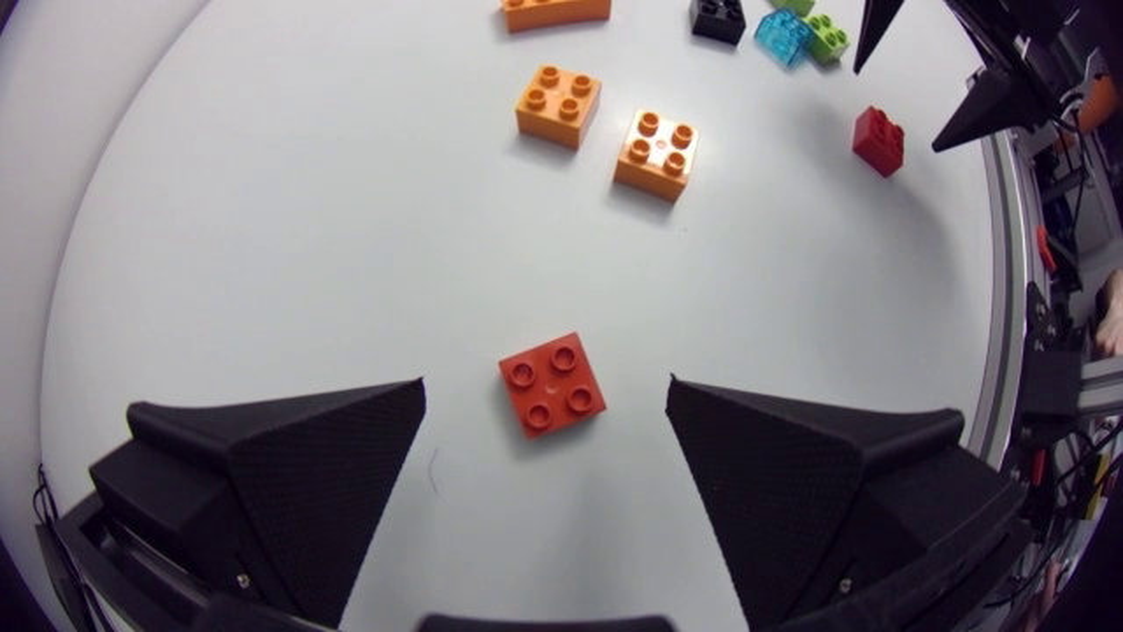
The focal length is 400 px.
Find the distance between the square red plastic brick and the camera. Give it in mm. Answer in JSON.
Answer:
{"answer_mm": 142}
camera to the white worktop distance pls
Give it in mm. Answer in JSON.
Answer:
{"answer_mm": 182}
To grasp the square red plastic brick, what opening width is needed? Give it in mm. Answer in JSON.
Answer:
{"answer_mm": 32}
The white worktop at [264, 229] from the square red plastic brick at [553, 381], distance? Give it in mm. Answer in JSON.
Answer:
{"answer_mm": 178}
